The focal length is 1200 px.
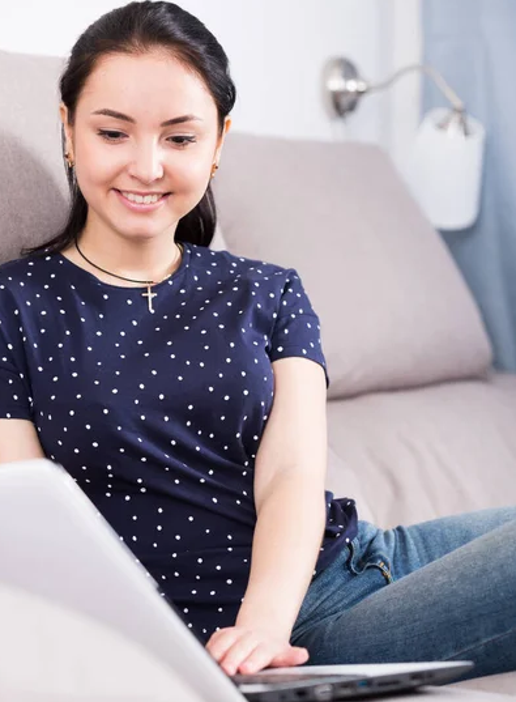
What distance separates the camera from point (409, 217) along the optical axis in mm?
2257

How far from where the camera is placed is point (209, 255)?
1471mm

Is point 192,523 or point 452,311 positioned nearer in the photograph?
point 192,523

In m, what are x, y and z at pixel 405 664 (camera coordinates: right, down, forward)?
(0.11, 0.23, 0.90)

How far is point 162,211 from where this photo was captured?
4.45ft

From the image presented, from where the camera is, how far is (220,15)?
230 cm

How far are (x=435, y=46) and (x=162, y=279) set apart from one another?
1519mm

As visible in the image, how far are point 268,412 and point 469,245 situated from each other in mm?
1439

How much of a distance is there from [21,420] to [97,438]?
0.09 m

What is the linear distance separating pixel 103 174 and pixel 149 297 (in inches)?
5.8

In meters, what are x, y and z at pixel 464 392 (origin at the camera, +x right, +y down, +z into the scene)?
(0.36, 0.07, 2.11)

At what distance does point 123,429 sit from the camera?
4.05 ft

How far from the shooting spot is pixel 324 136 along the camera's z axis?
8.56ft

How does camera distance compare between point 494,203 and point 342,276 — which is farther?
point 494,203

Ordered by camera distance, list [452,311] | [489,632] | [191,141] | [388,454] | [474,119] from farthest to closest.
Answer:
[474,119] > [452,311] > [388,454] > [191,141] > [489,632]

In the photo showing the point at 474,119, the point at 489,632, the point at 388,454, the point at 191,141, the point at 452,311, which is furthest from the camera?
the point at 474,119

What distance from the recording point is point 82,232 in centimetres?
141

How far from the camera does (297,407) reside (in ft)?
4.37

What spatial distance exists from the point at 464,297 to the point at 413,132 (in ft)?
2.36

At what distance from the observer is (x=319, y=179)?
2097 mm

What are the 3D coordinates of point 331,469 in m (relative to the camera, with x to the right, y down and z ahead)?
(0.10, 0.17, 1.69)

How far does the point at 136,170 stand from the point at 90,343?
7.6 inches

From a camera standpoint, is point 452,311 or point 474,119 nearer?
point 452,311
